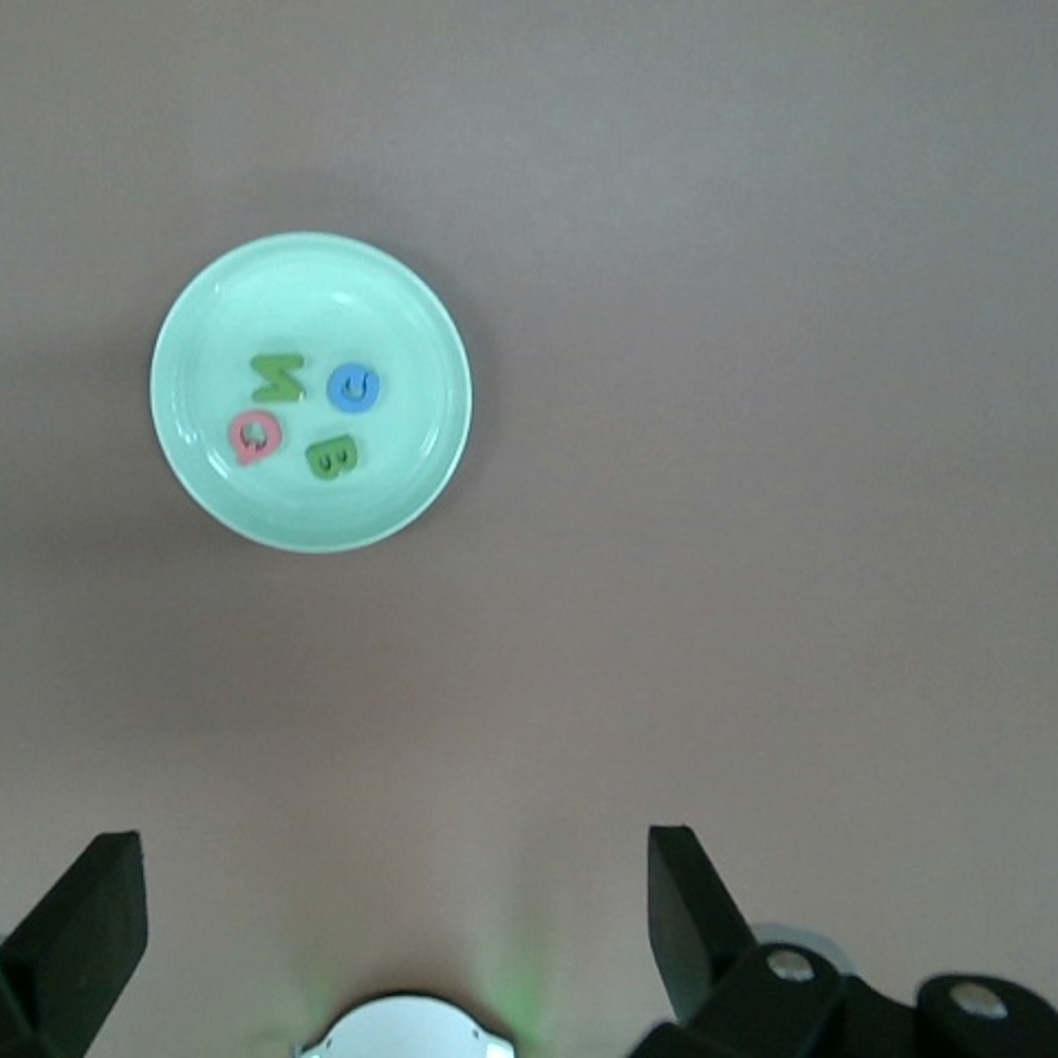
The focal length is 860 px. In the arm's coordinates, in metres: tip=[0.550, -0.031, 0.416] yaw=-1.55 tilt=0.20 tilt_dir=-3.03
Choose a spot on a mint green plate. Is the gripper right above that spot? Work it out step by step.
Mint green plate: at (311, 380)
Going straight down, the gripper lands at: (417, 426)
Gap right in the picture ≈ -0.066 m
Gap up in the picture ≈ 0.030 m
Picture right, in the arm's axes = (cos(yaw), sin(yaw)) = (cos(-1.55), sin(-1.55)) = (0.021, -1.000)
Picture up, in the arm's axes = (-sin(yaw), cos(yaw)) = (1.000, 0.021)
Move = gap right × picture right + gap up × picture up = -0.066 × (0.021, -1.000) + 0.030 × (1.000, 0.021) = (0.029, 0.067) m
New position = tip + move = (0.550, -0.031) + (0.029, 0.067) = (0.579, 0.036) m
Distance to move = √(0.029² + 0.067²) = 0.073 m
Lined up (within 0.02 m)? 0.073 ≥ 0.02, so no
